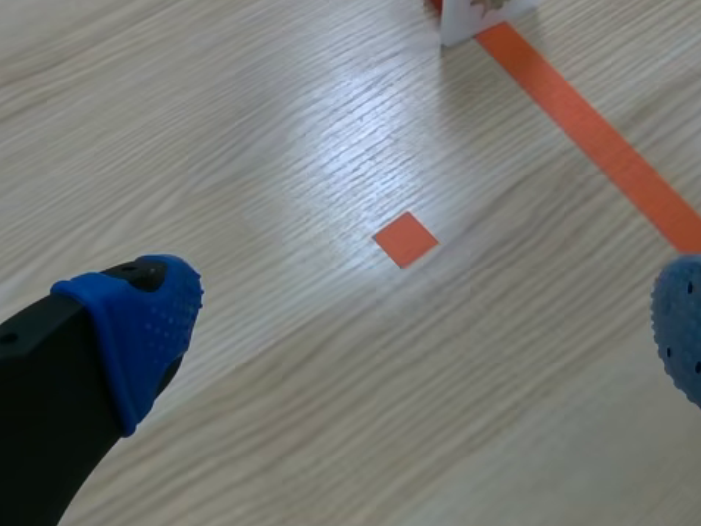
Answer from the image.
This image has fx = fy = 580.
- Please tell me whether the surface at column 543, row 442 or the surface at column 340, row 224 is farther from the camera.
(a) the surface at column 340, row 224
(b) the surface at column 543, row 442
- (a) the surface at column 340, row 224
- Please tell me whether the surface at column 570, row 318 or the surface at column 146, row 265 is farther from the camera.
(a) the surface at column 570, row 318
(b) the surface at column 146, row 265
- (a) the surface at column 570, row 318
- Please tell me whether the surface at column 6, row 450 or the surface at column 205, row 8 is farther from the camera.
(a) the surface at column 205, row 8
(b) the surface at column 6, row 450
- (a) the surface at column 205, row 8
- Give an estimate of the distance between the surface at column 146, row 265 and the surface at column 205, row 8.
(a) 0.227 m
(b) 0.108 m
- (a) 0.227 m
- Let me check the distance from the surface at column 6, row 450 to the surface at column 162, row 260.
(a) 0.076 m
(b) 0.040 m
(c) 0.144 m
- (b) 0.040 m
